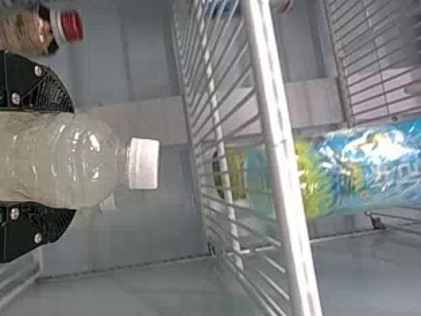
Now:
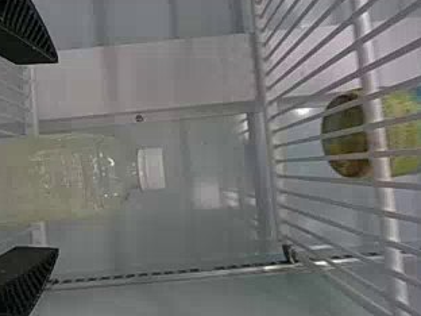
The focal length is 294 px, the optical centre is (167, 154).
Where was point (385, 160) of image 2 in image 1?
[229, 192]
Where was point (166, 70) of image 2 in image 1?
[124, 124]
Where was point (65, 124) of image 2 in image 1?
hidden
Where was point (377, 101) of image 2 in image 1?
[224, 160]
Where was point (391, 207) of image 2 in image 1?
[232, 216]
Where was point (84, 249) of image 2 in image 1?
[70, 253]
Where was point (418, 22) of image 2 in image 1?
[296, 85]
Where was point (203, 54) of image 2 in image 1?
[150, 112]
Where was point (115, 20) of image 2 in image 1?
[87, 87]
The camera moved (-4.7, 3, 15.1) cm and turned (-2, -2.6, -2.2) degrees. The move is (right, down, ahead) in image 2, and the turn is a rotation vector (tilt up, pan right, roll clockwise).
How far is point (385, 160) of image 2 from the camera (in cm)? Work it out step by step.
In image 1: (229, 192)
Lens distortion: small
Corrected for the turn = (229, 192) rotated by (2, 2.6, 2.2) degrees = (241, 185)
Parallax in x = 241 − 385 = -144 px
Pixels from centre = 241 − 167 = 74 px
Depth = (focal length × move right − pixels from centre × move ahead) / parallax = (294 × (-4.7) − 74 × 15.1) / (-144) = (-1381.8 − 1117.4) / (-144) = -2499.2 / (-144) = 17.4 cm
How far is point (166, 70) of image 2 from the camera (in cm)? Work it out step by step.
In image 1: (124, 124)
Lens distortion: small
Corrected for the turn = (124, 124) rotated by (2, 2.6, 2.2) degrees = (139, 112)
Parallax in y = 112 − 70 = 42 px
Pixels from centre = 112 − 154 = -42 px
Depth = (focal length × move down − pixels from centre × move ahead) / parallax = (294 × 3 − (-42) × 15.1) / 42 = (882 − (-634.2)) / 42 = 1516.2 / 42 = 36.1 cm
